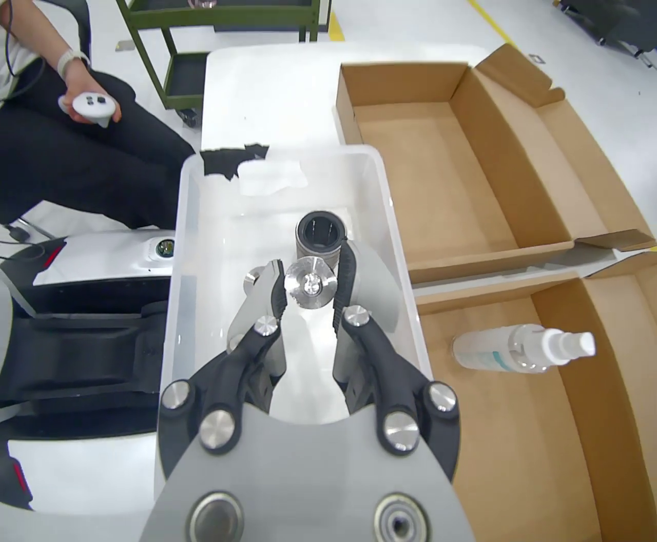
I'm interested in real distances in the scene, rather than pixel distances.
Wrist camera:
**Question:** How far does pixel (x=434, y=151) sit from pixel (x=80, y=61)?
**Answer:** About 68.7 centimeters.

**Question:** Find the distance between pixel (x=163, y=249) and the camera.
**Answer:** About 53.2 centimeters.

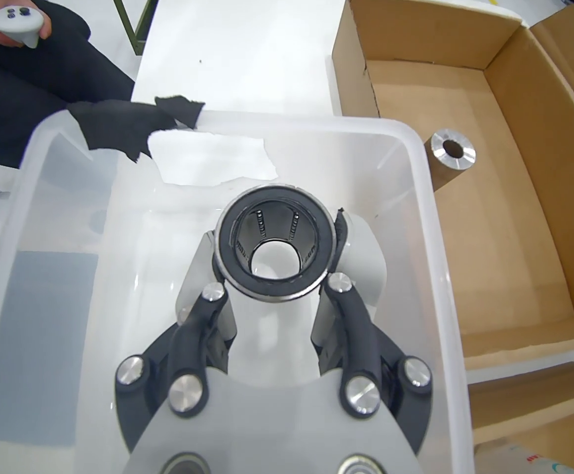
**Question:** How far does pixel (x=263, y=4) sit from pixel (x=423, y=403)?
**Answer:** About 42.9 centimeters.

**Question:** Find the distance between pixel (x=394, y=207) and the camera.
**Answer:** About 13.0 centimeters.

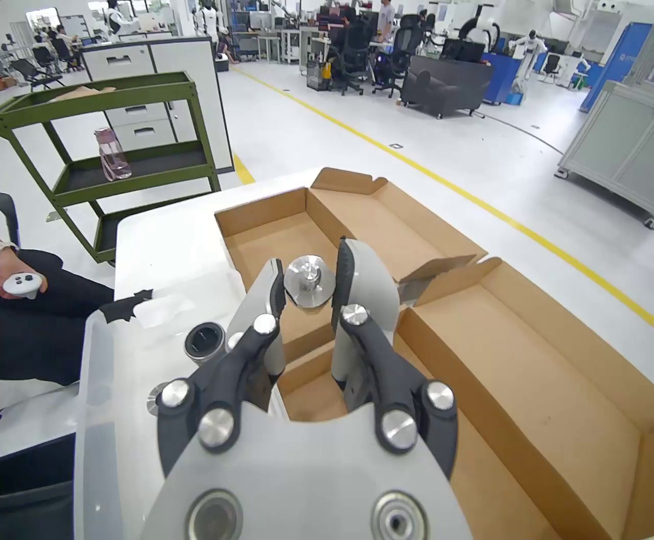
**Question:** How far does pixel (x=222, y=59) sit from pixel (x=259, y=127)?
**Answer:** About 300.4 centimeters.

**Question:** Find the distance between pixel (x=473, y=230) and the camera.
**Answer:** About 139.1 centimeters.

